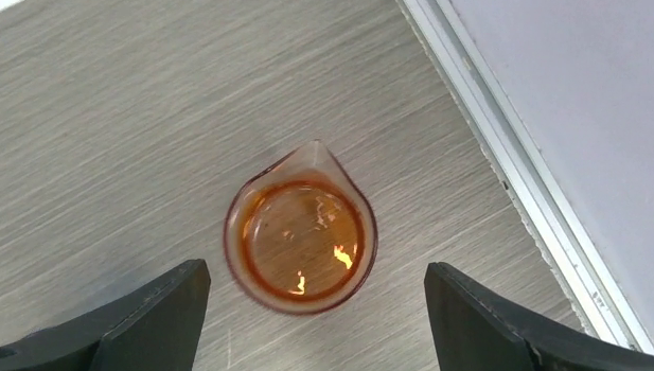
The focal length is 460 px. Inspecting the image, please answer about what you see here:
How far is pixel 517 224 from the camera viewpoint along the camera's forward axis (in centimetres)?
34.4

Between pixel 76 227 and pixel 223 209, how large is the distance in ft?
0.361

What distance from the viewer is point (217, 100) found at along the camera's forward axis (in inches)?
13.94

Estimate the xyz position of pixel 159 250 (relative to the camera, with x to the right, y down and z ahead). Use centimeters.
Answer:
(-12.4, 4.9, 33.6)

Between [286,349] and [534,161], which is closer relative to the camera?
[286,349]

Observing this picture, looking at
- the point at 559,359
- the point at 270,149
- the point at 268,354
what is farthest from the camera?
the point at 270,149

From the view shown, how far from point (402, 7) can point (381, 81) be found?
62 mm

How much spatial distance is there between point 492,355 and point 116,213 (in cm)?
31.3

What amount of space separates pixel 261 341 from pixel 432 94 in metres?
0.226

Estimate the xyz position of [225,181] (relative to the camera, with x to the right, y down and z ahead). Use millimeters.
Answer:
(-76, -2, 345)

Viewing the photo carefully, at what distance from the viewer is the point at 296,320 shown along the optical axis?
330 mm

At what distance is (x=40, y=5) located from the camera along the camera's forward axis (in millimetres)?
363

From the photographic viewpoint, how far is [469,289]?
0.373 feet

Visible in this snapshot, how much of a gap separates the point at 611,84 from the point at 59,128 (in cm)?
37.7

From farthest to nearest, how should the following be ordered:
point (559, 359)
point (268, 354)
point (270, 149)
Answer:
point (270, 149) > point (268, 354) > point (559, 359)

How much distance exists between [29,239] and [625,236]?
1.414ft

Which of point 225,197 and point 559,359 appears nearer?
point 559,359

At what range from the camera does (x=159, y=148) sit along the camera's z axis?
13.68 inches

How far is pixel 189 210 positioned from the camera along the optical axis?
34.1 cm

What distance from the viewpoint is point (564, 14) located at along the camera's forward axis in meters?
0.278

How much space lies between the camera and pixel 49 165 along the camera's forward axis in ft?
1.128

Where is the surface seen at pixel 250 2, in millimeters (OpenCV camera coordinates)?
(-60, -142, 367)
